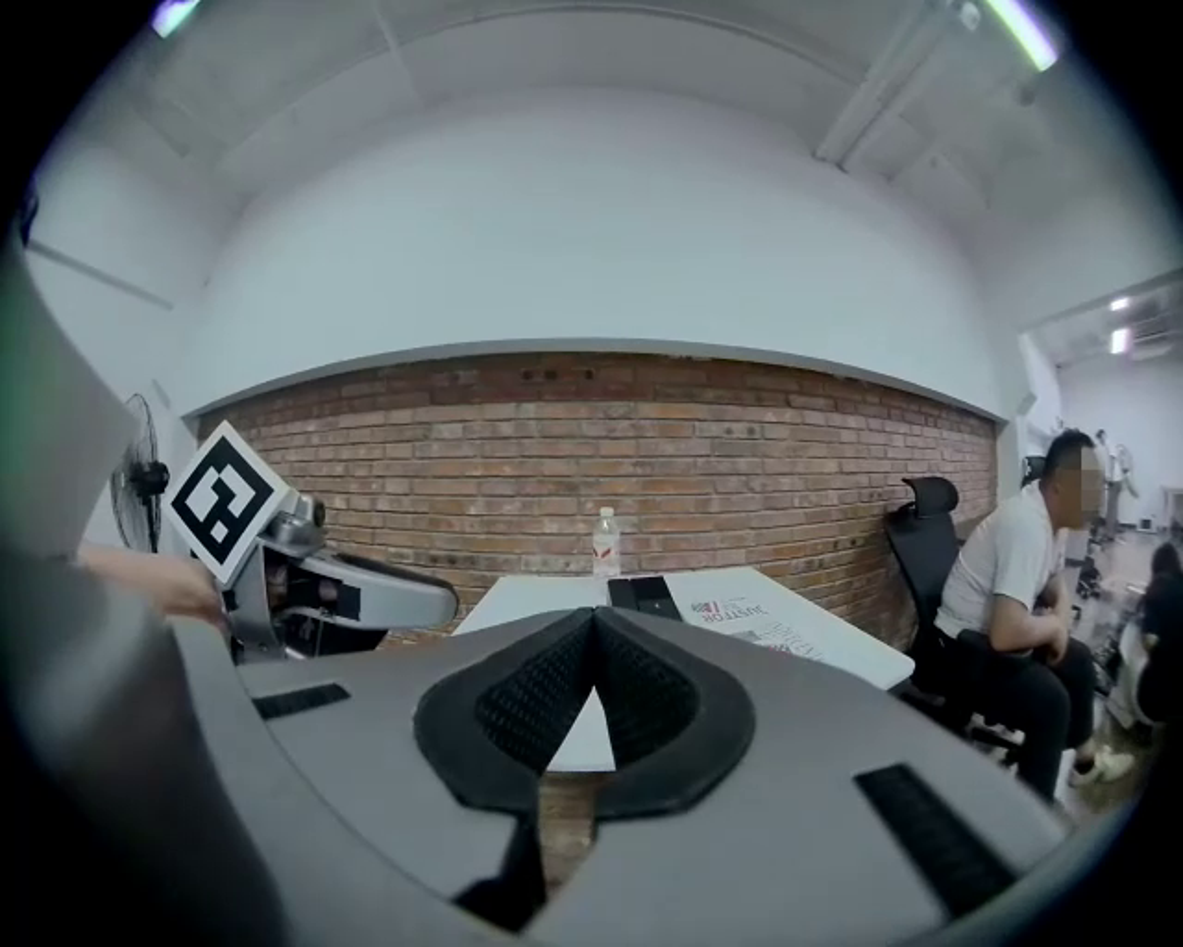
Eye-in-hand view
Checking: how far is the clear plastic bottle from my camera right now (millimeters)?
679 mm.
